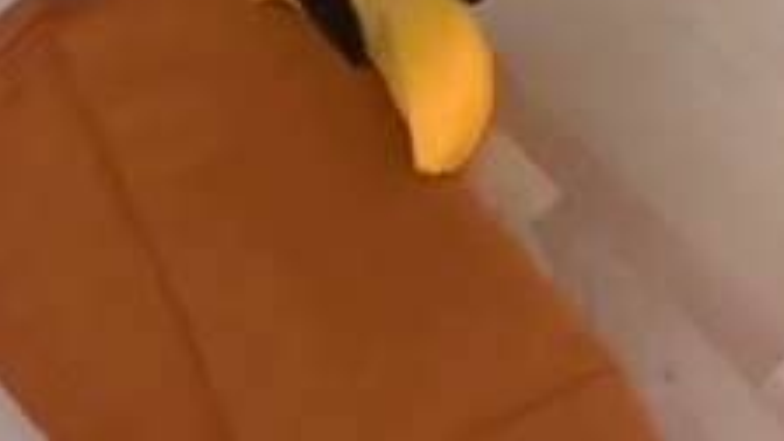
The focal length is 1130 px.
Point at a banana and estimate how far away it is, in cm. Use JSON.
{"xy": [425, 33], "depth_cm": 32.9}
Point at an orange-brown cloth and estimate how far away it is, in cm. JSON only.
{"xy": [278, 337], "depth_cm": 32.2}
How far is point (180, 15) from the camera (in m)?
0.36
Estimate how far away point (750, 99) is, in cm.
33.8
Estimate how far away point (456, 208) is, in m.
0.33
